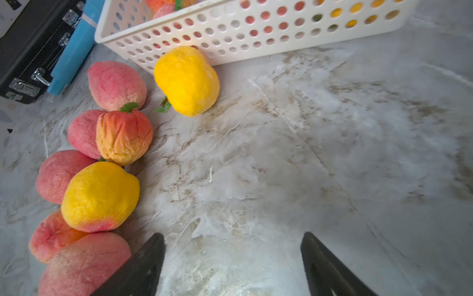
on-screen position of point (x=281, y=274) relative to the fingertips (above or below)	Below.
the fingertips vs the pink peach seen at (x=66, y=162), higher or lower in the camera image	Lower.
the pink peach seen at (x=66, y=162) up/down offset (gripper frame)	Down 0.023 meters.
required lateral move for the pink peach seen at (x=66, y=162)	Left.
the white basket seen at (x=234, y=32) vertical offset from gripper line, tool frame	Up 0.110 meters.
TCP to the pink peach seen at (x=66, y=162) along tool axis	0.115 meters.
